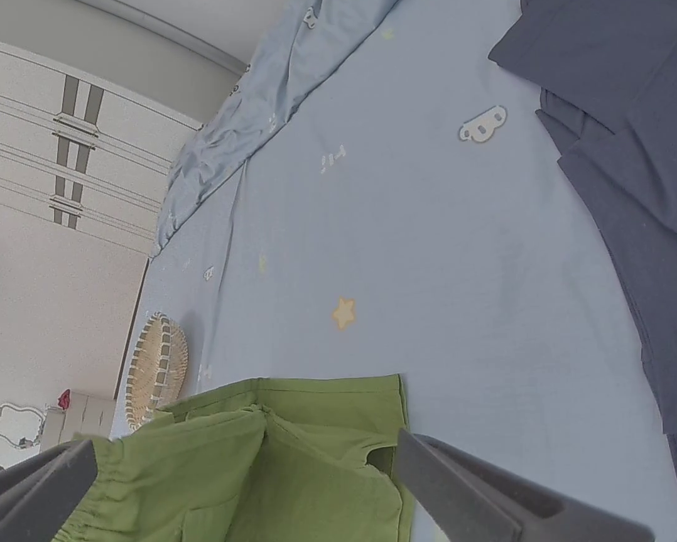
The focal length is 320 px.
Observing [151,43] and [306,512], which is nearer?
[306,512]

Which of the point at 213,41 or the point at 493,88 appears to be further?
the point at 213,41

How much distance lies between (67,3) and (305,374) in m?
1.939

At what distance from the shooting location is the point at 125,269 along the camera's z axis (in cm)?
277.2

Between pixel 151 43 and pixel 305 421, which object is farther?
pixel 151 43

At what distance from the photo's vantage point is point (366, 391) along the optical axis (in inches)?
11.70

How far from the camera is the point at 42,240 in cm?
220.0

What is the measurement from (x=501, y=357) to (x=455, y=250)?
0.099 m

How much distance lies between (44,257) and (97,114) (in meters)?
2.089

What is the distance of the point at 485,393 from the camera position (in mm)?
231

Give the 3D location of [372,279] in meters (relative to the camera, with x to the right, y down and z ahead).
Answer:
(0.036, 0.009, 0.350)

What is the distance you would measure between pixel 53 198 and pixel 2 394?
2306 millimetres

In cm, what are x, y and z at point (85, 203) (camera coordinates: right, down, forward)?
(-163.8, -48.1, 169.6)

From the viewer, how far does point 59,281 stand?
2.410 m

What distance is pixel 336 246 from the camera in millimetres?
411

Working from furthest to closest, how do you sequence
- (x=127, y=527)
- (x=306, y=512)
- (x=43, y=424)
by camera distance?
(x=43, y=424) → (x=306, y=512) → (x=127, y=527)

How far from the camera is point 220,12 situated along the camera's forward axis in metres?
1.262

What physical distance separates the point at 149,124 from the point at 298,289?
52.23 inches

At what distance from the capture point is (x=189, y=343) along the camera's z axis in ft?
2.138

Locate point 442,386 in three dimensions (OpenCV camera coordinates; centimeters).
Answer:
(8.6, 8.9, 25.6)

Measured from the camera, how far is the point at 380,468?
24.1 centimetres

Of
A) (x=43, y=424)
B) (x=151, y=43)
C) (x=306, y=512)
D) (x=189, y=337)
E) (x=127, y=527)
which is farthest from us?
(x=43, y=424)

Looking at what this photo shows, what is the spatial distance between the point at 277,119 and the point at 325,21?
8.80 inches
